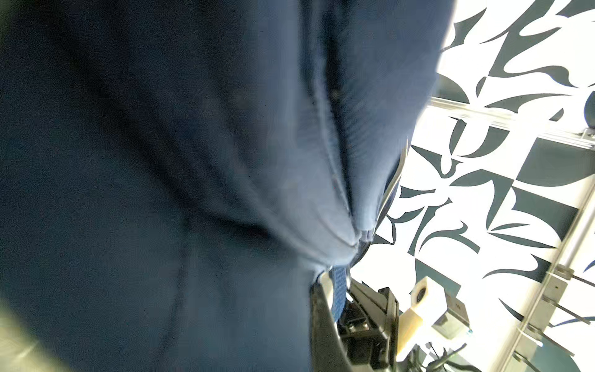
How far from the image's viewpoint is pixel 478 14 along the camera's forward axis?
1.361 ft

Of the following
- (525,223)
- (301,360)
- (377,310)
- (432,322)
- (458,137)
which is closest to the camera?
(301,360)

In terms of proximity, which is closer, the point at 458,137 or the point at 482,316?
the point at 482,316

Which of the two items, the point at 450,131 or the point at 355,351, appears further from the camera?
the point at 450,131

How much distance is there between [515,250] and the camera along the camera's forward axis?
1.899 feet

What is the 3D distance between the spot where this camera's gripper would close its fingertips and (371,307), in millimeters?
200

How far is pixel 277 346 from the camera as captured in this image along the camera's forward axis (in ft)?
0.242

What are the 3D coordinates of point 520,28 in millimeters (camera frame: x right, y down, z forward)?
(427, -275, 406)

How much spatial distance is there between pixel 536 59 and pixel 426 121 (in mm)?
304

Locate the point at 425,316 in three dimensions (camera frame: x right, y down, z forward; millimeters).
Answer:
(131, 138, 222)

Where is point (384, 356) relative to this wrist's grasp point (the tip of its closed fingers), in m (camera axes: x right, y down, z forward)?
(0.088, 0.127, 0.128)

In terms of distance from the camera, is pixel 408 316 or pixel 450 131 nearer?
pixel 408 316

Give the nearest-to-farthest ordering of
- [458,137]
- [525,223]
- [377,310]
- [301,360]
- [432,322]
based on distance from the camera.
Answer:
[301,360] → [432,322] → [377,310] → [525,223] → [458,137]

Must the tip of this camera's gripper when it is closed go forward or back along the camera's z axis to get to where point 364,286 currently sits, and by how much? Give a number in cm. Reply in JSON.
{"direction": "forward", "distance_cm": 17.4}

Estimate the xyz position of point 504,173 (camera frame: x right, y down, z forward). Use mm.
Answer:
(600, -14, 620)

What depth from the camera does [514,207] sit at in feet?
1.952

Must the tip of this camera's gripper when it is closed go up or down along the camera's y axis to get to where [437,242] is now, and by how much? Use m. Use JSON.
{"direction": "down", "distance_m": 0.142}

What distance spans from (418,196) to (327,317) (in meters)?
0.753

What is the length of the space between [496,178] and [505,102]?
8.10 inches

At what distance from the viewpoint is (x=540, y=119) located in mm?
587

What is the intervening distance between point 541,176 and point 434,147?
274mm

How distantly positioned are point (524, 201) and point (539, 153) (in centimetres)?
13.4

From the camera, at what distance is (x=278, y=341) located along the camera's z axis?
2.95 inches

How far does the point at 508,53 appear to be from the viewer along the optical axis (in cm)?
45.9

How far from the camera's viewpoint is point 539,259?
1.814ft

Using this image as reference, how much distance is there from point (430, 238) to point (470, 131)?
35.0 centimetres

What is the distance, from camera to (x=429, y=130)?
730 millimetres
